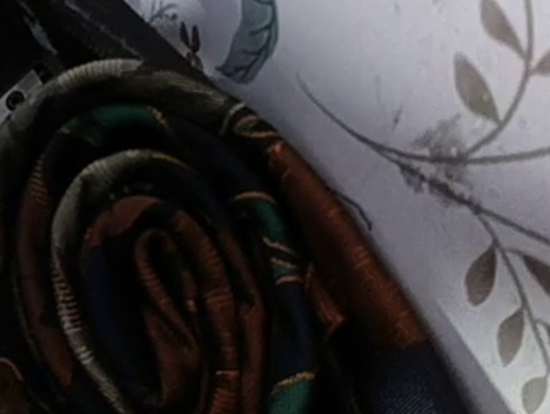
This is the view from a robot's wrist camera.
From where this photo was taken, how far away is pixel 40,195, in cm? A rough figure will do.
8 cm

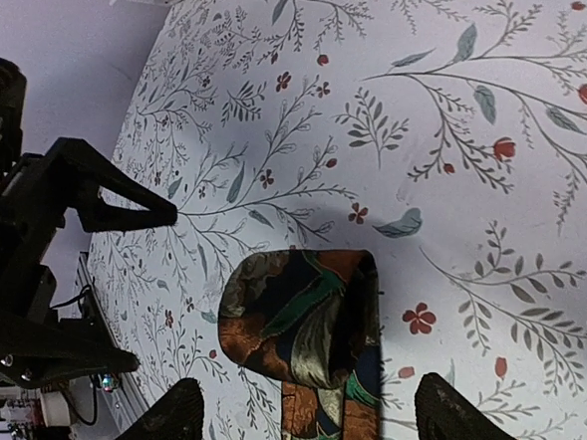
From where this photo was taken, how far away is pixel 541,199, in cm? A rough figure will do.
12 cm

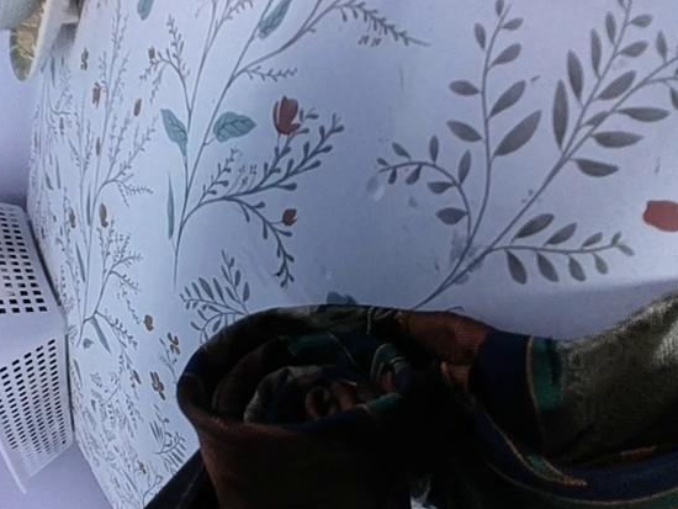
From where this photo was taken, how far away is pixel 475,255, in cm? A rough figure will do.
9 cm

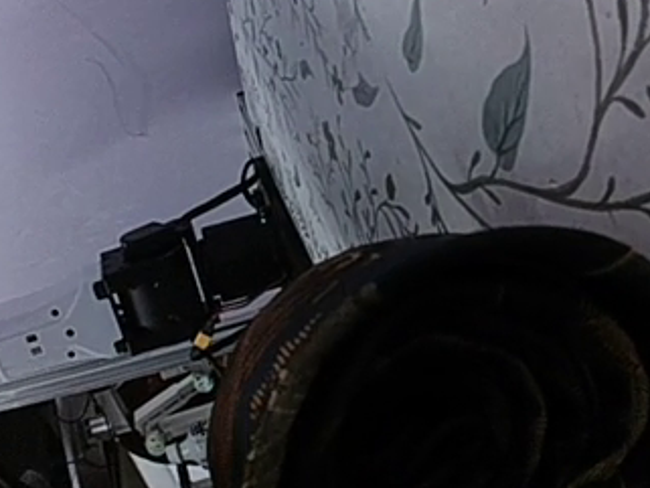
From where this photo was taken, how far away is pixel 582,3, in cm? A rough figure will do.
9 cm

